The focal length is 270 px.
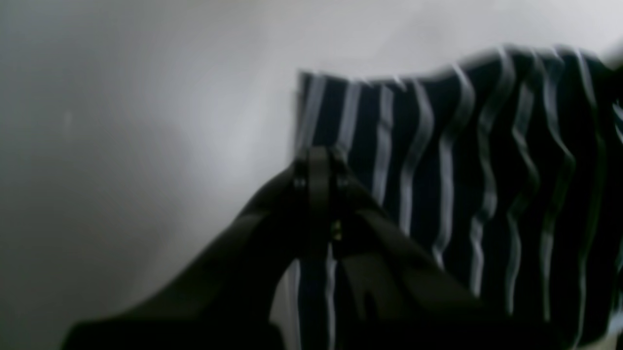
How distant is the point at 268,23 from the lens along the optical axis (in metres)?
0.209

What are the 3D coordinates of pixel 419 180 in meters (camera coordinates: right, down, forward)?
(0.073, 0.002, 0.187)

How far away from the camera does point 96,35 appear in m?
0.204

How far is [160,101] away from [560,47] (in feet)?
1.033

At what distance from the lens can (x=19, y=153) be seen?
0.621 ft

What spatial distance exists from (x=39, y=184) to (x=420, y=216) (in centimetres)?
27.3

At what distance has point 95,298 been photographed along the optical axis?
0.578 ft

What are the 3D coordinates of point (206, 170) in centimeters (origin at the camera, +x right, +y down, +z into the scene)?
(-8.0, -0.5, 19.1)

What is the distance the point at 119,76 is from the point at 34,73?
66 millimetres

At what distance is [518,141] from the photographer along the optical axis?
0.647 ft

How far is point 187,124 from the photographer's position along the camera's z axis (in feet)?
0.641

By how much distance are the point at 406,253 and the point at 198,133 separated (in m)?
0.177

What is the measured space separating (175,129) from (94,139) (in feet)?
0.197

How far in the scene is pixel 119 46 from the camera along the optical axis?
0.666 feet

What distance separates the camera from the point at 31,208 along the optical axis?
0.604 feet

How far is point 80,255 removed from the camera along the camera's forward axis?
0.180 m

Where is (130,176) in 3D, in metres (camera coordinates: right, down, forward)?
(-0.134, -0.001, 0.189)

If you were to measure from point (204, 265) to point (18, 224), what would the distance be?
222 millimetres
